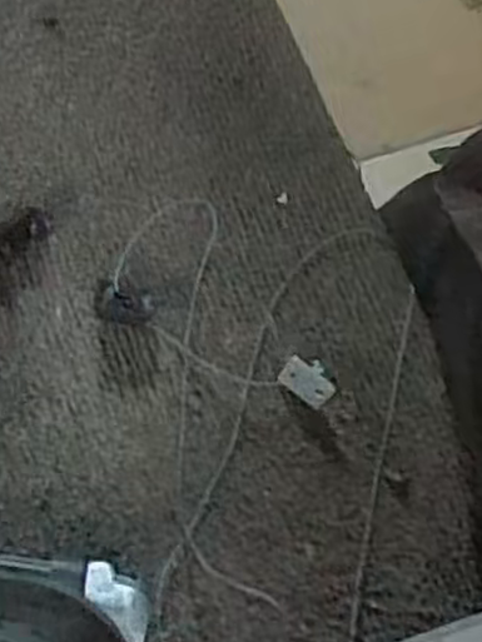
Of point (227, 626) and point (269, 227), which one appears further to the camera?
point (269, 227)

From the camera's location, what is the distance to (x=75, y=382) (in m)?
0.357

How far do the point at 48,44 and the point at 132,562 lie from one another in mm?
229

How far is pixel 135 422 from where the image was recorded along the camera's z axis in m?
0.358

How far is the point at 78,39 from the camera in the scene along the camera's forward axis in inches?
15.35

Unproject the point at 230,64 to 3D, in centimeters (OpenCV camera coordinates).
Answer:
(-0.4, -12.0, 40.2)

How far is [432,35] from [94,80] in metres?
1.437

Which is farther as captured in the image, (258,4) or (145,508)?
(258,4)

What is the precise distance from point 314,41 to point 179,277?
1.392 metres

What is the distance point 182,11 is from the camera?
0.402 meters

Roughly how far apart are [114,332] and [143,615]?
0.435 feet

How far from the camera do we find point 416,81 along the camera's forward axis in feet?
5.470

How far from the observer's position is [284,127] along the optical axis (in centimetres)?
39.9

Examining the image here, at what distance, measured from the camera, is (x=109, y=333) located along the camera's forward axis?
36.3cm

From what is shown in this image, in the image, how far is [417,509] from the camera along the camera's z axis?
36.5 cm

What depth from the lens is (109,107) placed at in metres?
0.387

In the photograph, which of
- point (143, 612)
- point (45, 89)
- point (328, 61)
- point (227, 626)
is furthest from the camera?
point (328, 61)

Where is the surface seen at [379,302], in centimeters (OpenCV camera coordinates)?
(5.8, -0.9, 38.3)

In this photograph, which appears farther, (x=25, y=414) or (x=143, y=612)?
(x=25, y=414)

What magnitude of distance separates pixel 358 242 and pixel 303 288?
0.108 ft

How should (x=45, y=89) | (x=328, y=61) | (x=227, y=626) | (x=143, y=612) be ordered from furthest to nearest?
1. (x=328, y=61)
2. (x=45, y=89)
3. (x=227, y=626)
4. (x=143, y=612)

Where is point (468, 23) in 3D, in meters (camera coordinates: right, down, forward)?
(0.433, -0.569, 1.670)

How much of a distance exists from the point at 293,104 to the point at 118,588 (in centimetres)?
23.4
